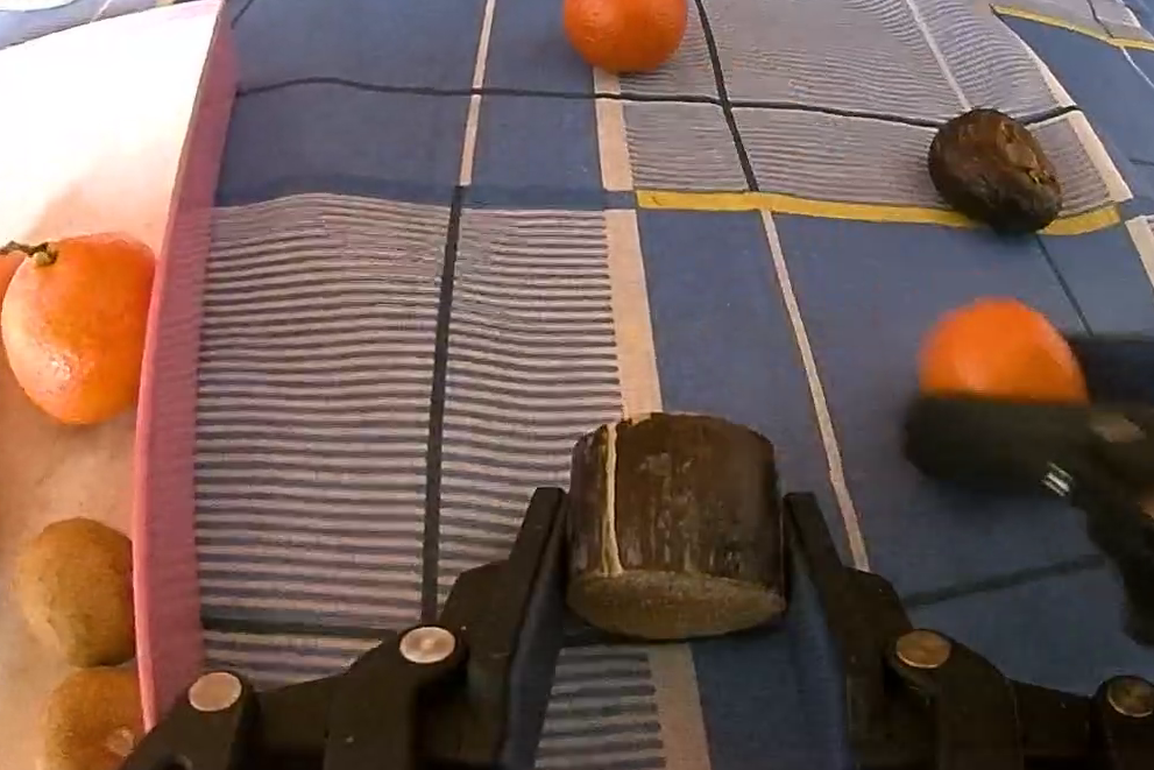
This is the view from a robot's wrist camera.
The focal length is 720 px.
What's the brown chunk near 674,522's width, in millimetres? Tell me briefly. A gripper closing on the brown chunk near 674,522 needs an opening of about 32 millimetres.
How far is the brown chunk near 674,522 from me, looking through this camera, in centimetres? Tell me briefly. The camera sees the brown chunk near 674,522 at a depth of 9.8 centimetres.
